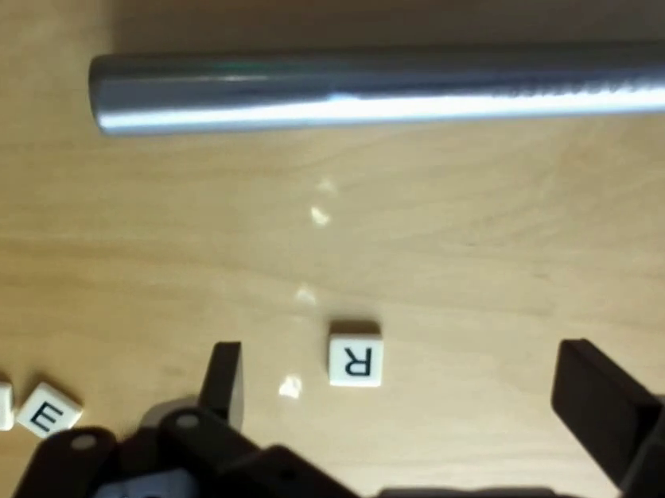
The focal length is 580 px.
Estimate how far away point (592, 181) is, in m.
0.180
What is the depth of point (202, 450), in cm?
10.5
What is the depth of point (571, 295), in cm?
19.3
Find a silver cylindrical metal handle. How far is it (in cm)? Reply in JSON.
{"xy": [159, 94], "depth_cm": 15.5}
